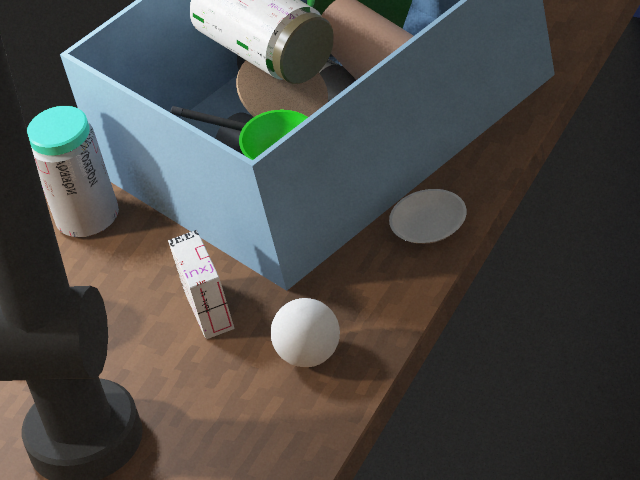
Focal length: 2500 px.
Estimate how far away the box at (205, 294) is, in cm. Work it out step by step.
True span ≈ 10.3 cm
Edge pixels: (183, 235), (220, 333)
Span in the image = √((220 - 183)² + (333 - 235)²) = 105 px
Distance = focal length · true span / span in the image = 2500 · 10.3 / 105 = 245.2 cm
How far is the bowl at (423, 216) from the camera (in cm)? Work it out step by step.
True span ≈ 7.7 cm
Edge pixels: (390, 223), (465, 208)
Span in the image = √((465 - 390)² + (223 - 208)²) = 76 px
Distance = focal length · true span / span in the image = 2500 · 7.7 / 76 = 253.3 cm
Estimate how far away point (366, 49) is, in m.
2.568
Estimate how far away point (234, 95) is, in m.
2.741
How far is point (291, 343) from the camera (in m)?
2.380
